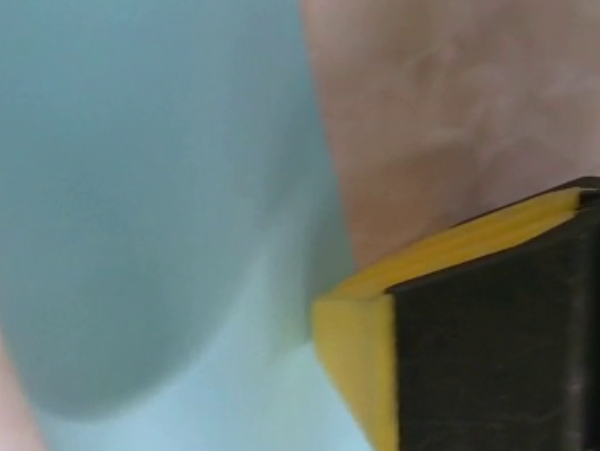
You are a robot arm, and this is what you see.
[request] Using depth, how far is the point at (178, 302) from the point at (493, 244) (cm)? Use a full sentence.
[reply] distance from the point at (178, 302) to the point at (493, 244) is roughly 6.8 centimeters
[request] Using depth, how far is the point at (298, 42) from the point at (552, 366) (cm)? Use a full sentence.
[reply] distance from the point at (298, 42) to the point at (552, 366) is roughly 8.8 centimeters
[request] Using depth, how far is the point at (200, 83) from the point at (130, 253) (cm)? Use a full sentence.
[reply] distance from the point at (200, 83) to the point at (130, 253) is roughly 3.9 centimeters
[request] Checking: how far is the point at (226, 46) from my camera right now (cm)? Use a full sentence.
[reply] The camera's distance to the point at (226, 46) comes out to 14.4 centimeters.
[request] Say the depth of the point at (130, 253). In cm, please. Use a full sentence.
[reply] The point at (130, 253) lies at roughly 14.0 centimeters from the camera.
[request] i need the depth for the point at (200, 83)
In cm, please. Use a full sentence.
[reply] The range from the camera to the point at (200, 83) is 14.2 centimeters.
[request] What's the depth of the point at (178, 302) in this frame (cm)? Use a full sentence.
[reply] The camera's distance to the point at (178, 302) comes out to 14.6 centimeters.
